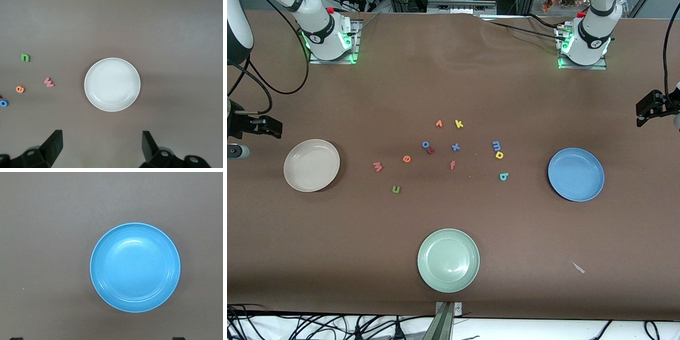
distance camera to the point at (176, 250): 53.7 cm.
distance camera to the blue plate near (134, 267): 56.5 cm.
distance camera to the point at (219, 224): 55.5 cm.
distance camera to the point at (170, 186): 55.1 cm.
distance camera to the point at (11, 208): 56.8 cm.
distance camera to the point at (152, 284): 56.6 cm.
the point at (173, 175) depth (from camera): 54.8 cm.
